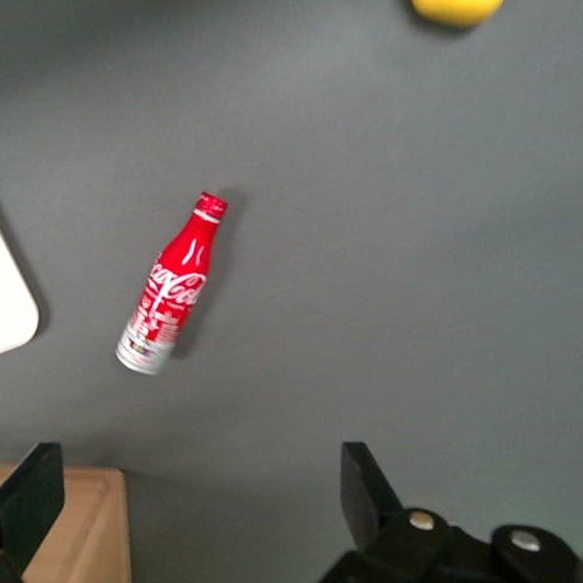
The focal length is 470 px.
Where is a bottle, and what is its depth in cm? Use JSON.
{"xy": [167, 289], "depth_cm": 44.2}
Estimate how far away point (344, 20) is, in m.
0.425
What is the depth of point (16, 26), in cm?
43.9
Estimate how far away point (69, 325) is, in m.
0.507
